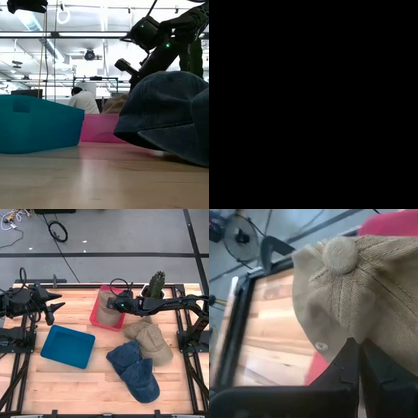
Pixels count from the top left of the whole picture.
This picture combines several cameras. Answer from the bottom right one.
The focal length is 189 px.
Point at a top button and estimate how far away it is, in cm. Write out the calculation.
Pixel: (340, 254)
Opposite edges: (339, 237), (339, 274)
Size in pixels = 274 − 237 = 37 px
Real size ≈ 1.9 cm
Depth = focal length × real size / size in pixels = 189 × 1.9 / 37 = 9.7 cm
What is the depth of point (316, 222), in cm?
201.9
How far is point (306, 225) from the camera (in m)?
2.139
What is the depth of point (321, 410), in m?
0.036
